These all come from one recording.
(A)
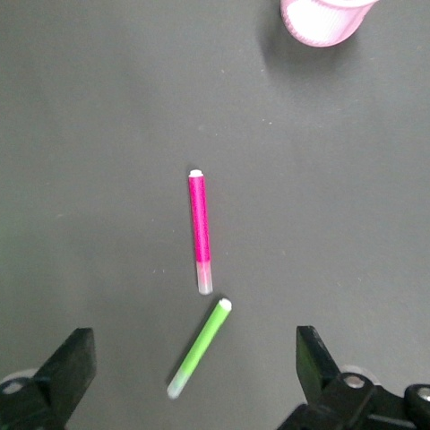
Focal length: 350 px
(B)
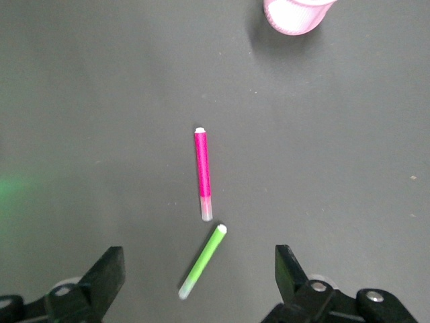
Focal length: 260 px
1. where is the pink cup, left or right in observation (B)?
Right
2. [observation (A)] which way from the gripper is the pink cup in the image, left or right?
Right
